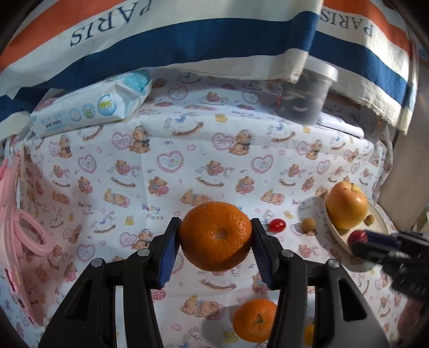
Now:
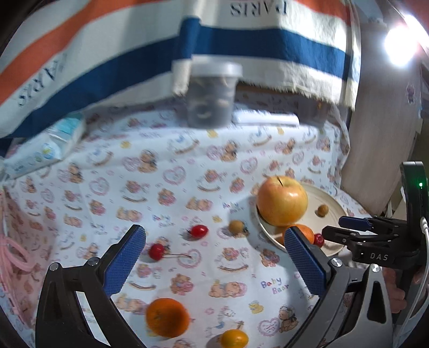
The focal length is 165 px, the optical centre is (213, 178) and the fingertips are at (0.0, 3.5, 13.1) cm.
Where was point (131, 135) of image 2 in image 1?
[220, 110]
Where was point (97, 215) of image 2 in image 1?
[155, 196]
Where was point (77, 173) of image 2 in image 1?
[143, 140]
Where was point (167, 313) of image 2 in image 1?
[269, 317]
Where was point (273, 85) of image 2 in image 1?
[353, 97]
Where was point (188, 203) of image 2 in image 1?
[264, 194]
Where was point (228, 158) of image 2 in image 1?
[311, 156]
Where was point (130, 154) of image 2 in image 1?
[225, 130]
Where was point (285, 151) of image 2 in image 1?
[349, 159]
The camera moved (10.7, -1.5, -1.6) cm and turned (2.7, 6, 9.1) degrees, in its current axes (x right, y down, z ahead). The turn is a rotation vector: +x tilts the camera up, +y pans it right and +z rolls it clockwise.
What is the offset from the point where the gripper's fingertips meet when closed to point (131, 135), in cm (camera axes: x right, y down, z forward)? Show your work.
In image 1: (220, 110)
Lens distortion: too large to triangulate
Estimated depth ≈ 24.1 cm
Right of the camera ≈ -13.6 cm
Down from the camera ≈ -7.1 cm
Offset = (right, down, depth) - fingertips = (-13.6, -7.1, 24.1) - (0.0, 3.5, 13.1) = (-13.6, -10.6, 11.0) cm
Between the fingers? no
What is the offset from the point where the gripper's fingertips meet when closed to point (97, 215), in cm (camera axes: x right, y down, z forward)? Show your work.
In image 1: (155, 196)
Lens distortion: too large to triangulate
Estimated depth ≈ 24.1 cm
Right of the camera ≈ -21.1 cm
Down from the camera ≈ 6.8 cm
Offset = (right, down, depth) - fingertips = (-21.1, 6.8, 24.1) - (0.0, 3.5, 13.1) = (-21.1, 3.3, 11.0) cm
Between the fingers? no
